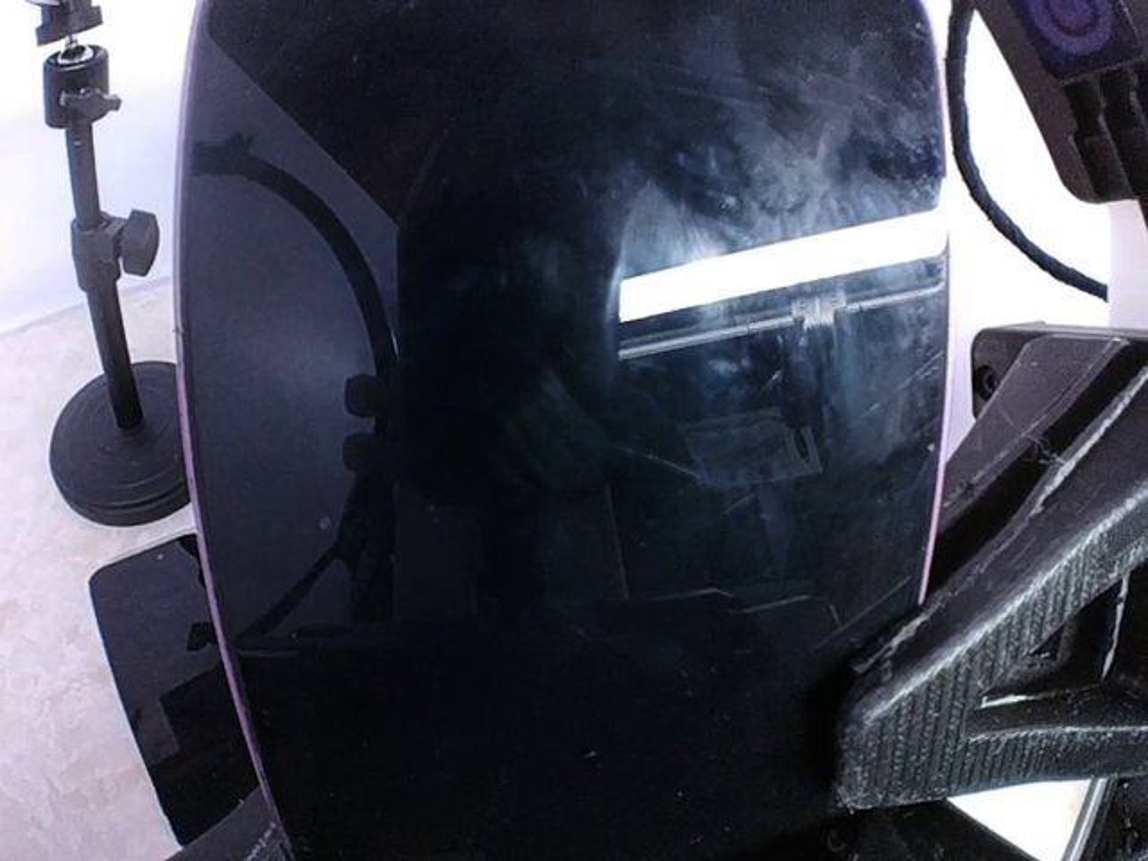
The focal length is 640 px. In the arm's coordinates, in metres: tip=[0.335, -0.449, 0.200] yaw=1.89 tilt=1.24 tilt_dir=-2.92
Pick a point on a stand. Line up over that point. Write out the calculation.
Stand: at (117, 447)
Where the gripper would land: (583, 744)
Error right in the image ≈ -0.211 m
Error up in the image ≈ 0.165 m
Image right, in the arm's axes = (cos(yaw), sin(yaw)) = (cos(1.89), sin(1.89)) = (-0.314, 0.949)
Image up, in the arm's axes = (-sin(yaw), cos(yaw)) = (-0.949, -0.314)
Move = error right × image right + error up × image up = -0.211 × (-0.314, 0.949) + 0.165 × (-0.949, -0.314) = (-0.090, -0.252) m
Target = tip + move = (0.335, -0.449) + (-0.090, -0.252) = (0.245, -0.701) m
Length of the move = √((-0.090)² + (-0.252)²) = 0.268 m
Lined up already (within 0.02 m)? 0.268 ≥ 0.02, so no
